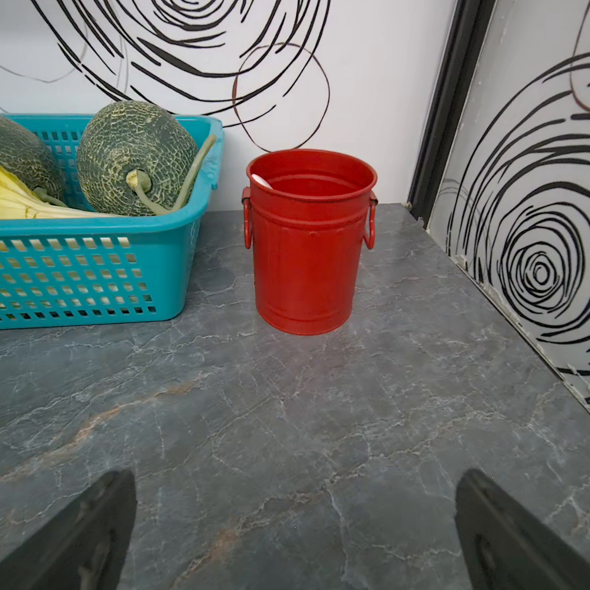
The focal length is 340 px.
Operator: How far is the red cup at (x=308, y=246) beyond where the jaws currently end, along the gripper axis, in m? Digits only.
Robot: 0.164
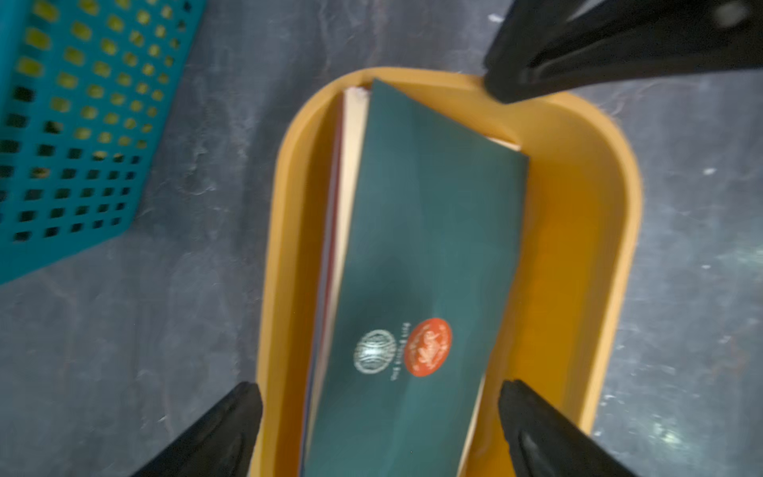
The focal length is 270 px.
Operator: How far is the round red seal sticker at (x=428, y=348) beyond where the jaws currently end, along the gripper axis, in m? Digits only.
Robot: 0.035
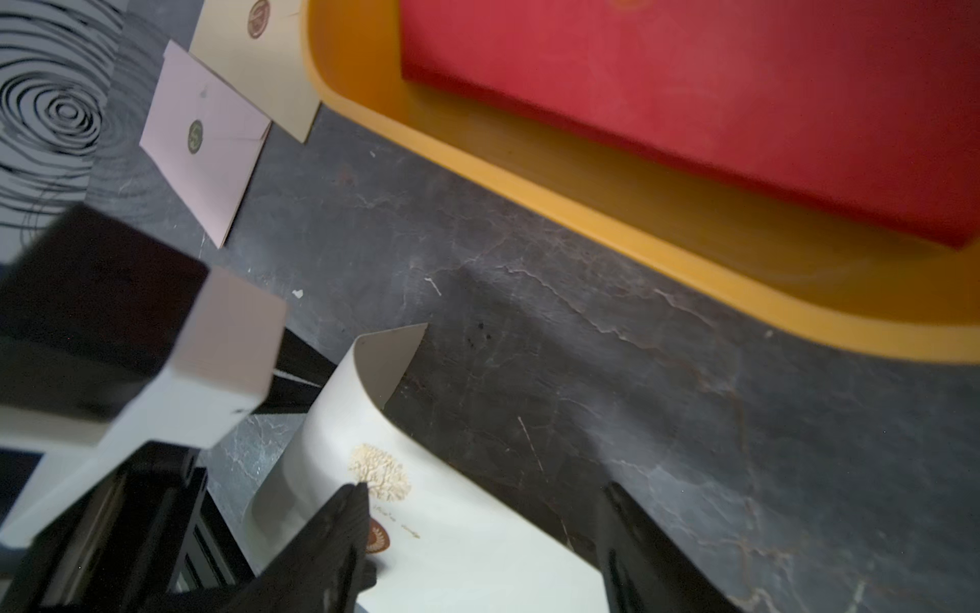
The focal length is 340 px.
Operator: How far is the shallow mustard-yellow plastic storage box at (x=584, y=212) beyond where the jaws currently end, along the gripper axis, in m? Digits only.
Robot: 0.024
